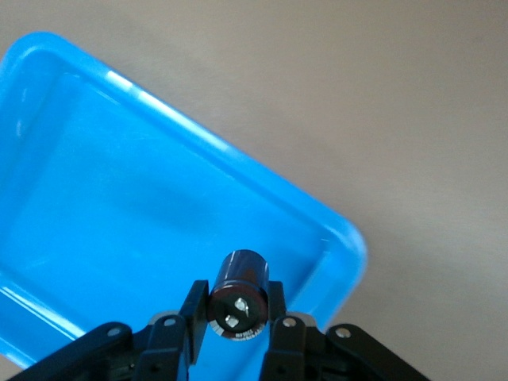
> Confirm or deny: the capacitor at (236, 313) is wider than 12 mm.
yes
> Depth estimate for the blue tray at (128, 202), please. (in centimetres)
It's 28 cm away.
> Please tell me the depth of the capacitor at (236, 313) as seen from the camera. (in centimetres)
Approximately 15 cm.
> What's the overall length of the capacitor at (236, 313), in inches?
Roughly 2 in.
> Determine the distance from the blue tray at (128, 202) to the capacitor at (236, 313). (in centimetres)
approx 18 cm
